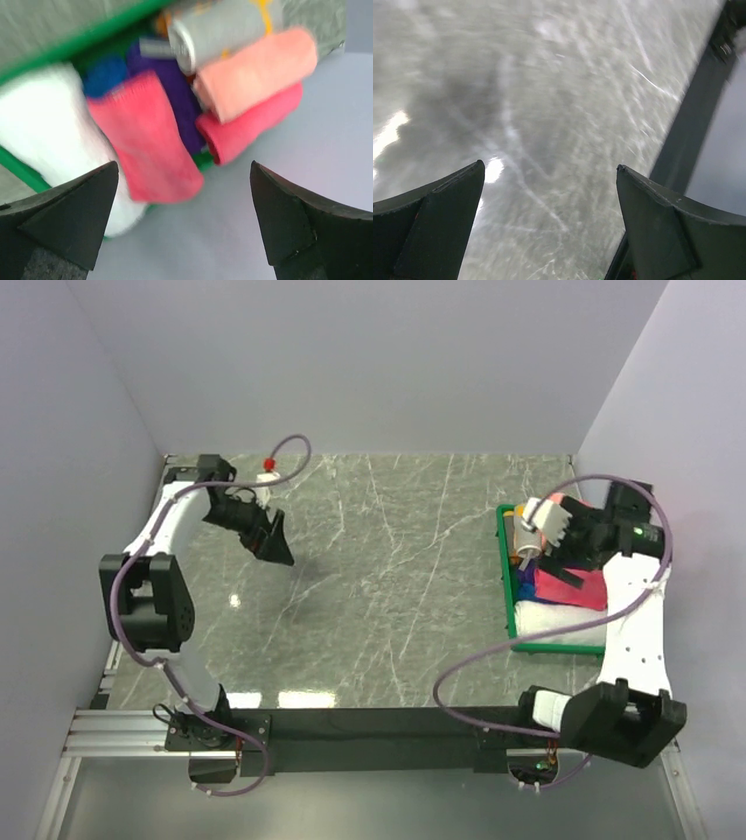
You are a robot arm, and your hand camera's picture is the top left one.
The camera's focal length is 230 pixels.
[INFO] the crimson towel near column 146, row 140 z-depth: 228 mm
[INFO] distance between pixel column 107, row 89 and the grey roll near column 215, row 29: 131 mm
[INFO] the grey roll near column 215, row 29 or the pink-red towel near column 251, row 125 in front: the grey roll
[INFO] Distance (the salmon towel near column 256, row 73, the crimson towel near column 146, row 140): 142 mm
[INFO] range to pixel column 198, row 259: 303 mm
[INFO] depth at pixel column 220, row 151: 281 mm
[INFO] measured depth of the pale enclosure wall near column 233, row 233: 308 mm
